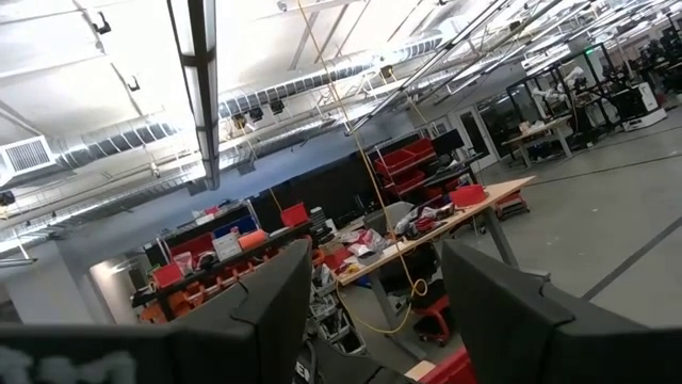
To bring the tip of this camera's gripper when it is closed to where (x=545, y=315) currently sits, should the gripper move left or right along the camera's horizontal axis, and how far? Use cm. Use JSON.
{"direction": "right", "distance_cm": 2.5}

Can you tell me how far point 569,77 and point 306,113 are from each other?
410.1 centimetres

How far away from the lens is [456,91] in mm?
5516

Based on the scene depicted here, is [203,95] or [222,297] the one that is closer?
[222,297]

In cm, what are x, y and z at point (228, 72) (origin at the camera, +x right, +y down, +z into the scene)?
(-120.7, -129.1, 363.5)

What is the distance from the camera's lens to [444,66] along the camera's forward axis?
5.27 m

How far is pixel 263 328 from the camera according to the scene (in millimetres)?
62

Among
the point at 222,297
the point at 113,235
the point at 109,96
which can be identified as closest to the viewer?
the point at 222,297

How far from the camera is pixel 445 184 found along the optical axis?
461.1cm

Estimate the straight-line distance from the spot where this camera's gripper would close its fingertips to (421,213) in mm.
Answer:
2721

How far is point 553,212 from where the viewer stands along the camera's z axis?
378.4 cm

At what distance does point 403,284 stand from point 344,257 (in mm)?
478

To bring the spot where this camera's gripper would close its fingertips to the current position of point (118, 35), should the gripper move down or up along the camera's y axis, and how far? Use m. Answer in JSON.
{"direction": "up", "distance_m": 1.220}

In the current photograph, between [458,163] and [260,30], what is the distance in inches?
118.82

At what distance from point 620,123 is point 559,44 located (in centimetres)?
150.1

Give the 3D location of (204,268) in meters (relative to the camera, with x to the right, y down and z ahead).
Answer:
(-0.842, 0.453, 2.089)

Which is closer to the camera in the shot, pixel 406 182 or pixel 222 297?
pixel 222 297

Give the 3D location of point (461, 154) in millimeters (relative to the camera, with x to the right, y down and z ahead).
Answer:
(1670, -553, 4795)

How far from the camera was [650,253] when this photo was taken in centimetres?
232.6

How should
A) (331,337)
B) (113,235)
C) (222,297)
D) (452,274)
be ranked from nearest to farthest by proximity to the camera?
(222,297) < (452,274) < (331,337) < (113,235)

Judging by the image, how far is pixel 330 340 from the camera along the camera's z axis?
2151 mm

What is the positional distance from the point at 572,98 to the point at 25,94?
666.0 cm

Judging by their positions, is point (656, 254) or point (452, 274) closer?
point (452, 274)

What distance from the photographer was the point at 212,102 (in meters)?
2.52

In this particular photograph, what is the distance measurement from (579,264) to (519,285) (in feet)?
10.25

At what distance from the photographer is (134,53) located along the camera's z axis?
2.83 m

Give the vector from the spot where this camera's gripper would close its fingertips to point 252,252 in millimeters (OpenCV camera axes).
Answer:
(-571, 344, 2024)
